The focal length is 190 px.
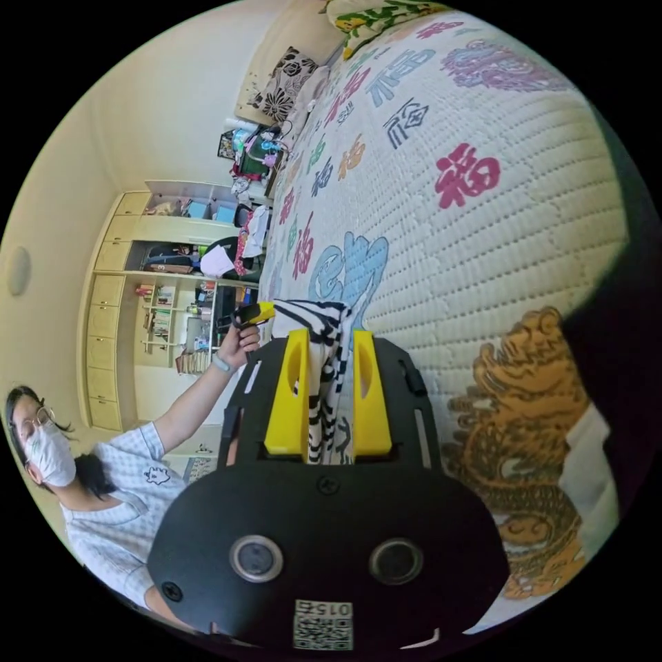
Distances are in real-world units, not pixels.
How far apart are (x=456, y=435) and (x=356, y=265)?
172mm

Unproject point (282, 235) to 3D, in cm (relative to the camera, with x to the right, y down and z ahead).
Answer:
(-16.8, -36.1, 62.4)

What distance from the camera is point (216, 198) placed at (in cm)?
234.8

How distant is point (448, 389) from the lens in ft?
0.32

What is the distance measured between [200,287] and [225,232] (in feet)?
3.02

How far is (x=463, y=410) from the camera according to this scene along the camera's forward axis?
87 mm

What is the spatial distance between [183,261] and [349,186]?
3.08m

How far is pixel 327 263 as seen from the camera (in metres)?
0.25

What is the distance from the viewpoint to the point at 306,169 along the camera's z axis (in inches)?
16.74

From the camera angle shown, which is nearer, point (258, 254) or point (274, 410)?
point (274, 410)

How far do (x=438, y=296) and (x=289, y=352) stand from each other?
9.5cm

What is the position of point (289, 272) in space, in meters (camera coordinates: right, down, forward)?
(-0.096, -0.155, 0.444)

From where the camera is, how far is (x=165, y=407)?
2.36m

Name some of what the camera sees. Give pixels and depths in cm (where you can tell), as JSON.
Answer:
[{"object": "shirt", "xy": [323, 385]}, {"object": "large orange dragon motif", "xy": [531, 442]}, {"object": "bedspread", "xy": [482, 227], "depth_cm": 7.8}]

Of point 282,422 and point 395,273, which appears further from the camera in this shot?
point 395,273

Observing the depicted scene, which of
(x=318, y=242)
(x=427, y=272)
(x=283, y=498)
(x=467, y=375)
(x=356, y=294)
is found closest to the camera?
(x=283, y=498)

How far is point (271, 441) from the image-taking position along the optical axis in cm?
6.0

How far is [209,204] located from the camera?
241.5 centimetres
